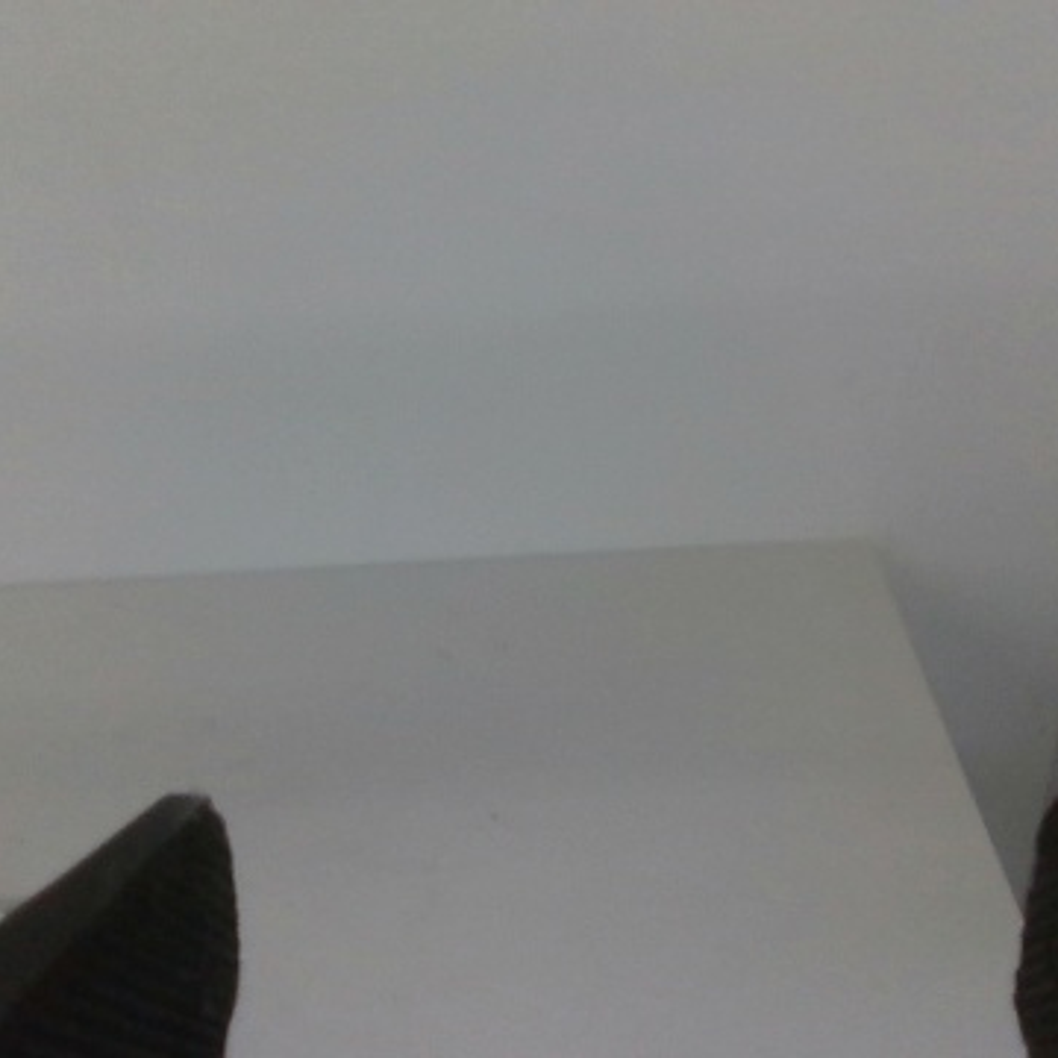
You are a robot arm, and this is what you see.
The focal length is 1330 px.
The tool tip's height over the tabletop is thirty-seven centimetres.
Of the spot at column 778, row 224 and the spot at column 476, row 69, the spot at column 476, row 69 is higher.
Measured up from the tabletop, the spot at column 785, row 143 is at twenty-four centimetres.
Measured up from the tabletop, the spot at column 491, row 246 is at twenty centimetres.
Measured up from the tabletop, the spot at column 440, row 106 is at twenty-seven centimetres.
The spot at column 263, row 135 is twenty-six centimetres above the tabletop.
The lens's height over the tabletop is forty-six centimetres.
